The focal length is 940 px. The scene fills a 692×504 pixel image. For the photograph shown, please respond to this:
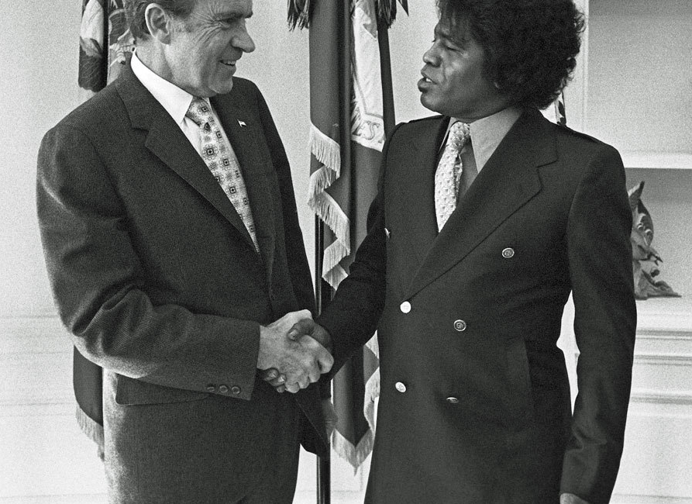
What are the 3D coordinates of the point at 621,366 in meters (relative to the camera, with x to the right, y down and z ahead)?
(0.44, 0.18, 1.50)

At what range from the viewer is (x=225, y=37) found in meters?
1.63

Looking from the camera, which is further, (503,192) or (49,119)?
(49,119)

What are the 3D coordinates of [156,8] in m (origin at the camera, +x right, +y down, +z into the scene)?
(-0.33, -0.42, 1.61)

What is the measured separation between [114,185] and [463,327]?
2.05 ft

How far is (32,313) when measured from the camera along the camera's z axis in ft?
9.31

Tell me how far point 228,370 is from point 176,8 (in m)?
0.62

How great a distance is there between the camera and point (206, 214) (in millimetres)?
1611

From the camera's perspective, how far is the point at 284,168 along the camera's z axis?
189 cm

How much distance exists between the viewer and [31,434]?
2.83m

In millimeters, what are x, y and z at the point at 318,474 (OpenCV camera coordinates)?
(-76, 626, 2652)

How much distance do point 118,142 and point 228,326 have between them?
1.18 feet

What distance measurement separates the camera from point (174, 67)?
1.64 metres

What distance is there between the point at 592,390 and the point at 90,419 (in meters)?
1.44

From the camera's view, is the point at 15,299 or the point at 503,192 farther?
the point at 15,299

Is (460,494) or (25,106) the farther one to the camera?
(25,106)

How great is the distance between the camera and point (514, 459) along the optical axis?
1.55m

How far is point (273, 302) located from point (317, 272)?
0.86 meters

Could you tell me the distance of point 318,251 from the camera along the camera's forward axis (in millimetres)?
2619

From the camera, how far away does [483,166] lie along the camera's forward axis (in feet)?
5.20

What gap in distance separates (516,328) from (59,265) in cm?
75
